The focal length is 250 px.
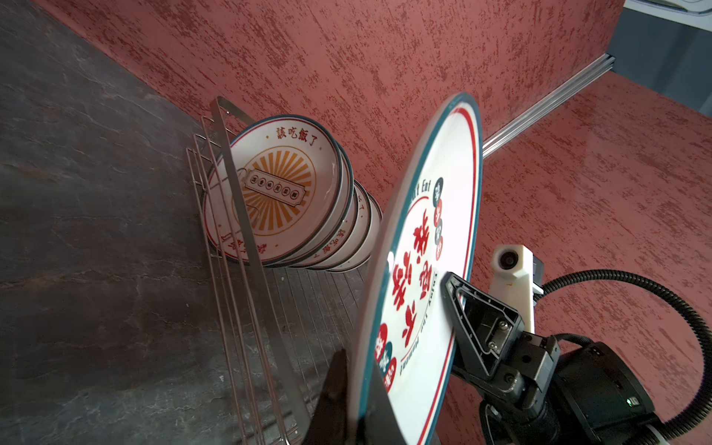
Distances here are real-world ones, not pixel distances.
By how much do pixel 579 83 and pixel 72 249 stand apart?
1172 mm

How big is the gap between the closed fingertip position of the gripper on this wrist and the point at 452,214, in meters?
0.139

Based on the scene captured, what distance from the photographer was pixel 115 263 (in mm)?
234

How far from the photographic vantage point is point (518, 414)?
0.184 meters

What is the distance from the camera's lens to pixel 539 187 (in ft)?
2.471

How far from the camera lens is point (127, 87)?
1.207ft

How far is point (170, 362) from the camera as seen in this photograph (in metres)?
0.228

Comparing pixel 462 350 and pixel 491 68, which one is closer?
pixel 462 350

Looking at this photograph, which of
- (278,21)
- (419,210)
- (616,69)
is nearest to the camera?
(419,210)

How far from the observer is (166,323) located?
0.243 m

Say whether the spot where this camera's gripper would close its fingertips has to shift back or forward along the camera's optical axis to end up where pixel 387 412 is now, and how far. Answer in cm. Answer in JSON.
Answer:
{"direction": "back", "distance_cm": 2.9}

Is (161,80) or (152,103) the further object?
(161,80)

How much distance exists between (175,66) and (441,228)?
508 mm

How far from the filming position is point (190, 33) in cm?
40.2

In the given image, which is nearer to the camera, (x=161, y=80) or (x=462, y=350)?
(x=462, y=350)

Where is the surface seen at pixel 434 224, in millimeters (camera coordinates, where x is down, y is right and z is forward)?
(2, 57, 174)

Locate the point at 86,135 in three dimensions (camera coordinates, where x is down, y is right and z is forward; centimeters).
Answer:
(-8.9, -29.7, 27.8)

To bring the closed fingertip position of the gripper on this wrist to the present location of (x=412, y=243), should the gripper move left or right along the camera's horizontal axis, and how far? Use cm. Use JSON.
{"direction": "right", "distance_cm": 3.5}

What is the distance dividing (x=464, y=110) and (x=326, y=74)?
456 millimetres

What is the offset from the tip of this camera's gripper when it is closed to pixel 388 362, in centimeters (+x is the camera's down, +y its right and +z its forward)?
(2.0, 1.9, 4.0)

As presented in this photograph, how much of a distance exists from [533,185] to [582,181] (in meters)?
0.113

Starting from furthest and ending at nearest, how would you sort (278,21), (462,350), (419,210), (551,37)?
(551,37), (278,21), (462,350), (419,210)

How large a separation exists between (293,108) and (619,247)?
0.840m

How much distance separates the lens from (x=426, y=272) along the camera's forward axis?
0.176m

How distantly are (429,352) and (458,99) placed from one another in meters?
0.166

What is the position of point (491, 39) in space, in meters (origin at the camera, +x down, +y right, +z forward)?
(-0.395, 0.322, 0.579)

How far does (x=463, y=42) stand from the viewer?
0.564 metres
